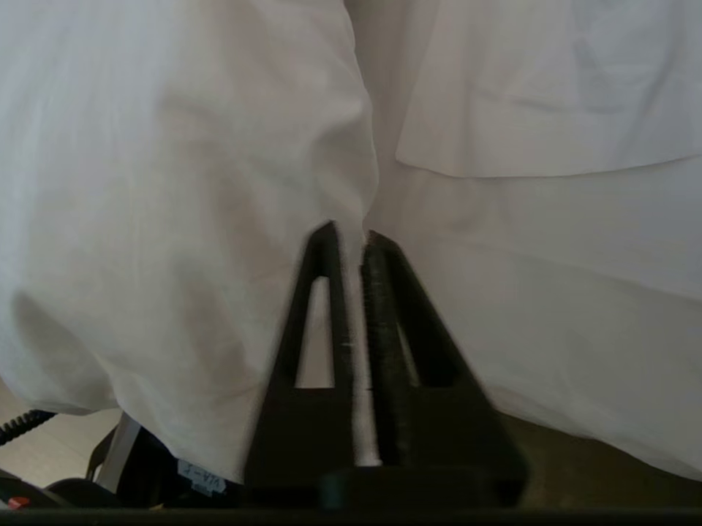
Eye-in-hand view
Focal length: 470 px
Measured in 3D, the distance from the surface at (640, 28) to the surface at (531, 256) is 8.2cm.
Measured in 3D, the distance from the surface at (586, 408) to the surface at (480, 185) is 9.7cm.
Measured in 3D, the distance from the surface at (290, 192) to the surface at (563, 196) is 10.5cm.
